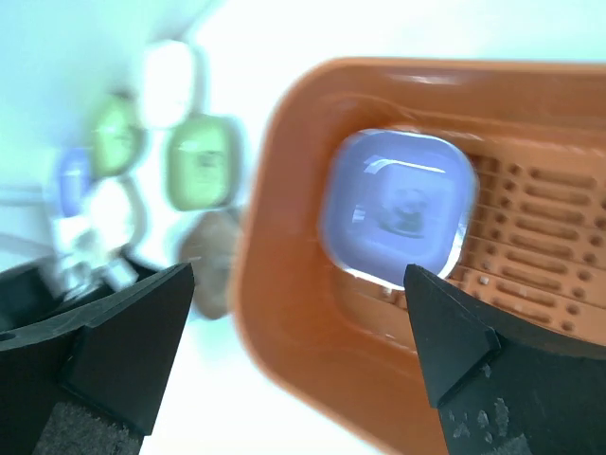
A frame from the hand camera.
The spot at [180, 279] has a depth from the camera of 14 centimetres.
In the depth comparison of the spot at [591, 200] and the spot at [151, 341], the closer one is the spot at [151, 341].
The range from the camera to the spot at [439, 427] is 11 centimetres.
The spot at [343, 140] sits 39 centimetres from the camera.
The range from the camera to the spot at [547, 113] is 28 centimetres.
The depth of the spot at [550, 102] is 26 centimetres.
